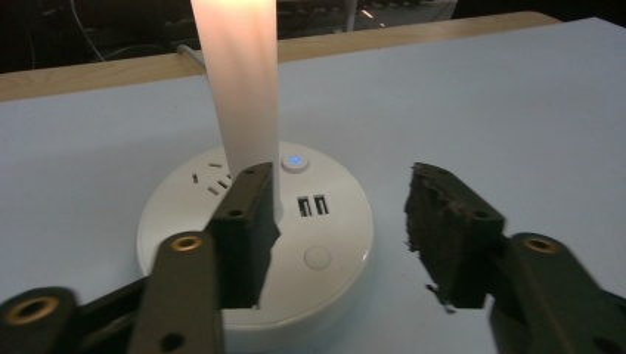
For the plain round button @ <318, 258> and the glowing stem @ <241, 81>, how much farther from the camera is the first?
45mm.

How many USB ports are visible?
There are two USB ports visible.

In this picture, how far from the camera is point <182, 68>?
344mm.

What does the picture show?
A dark two-fingered gripper is in front of a round white base with sockets, buttons and a glowing upright column, on a pale tabletop.

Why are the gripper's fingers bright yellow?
The gripper's fingers are black, not bright yellow.

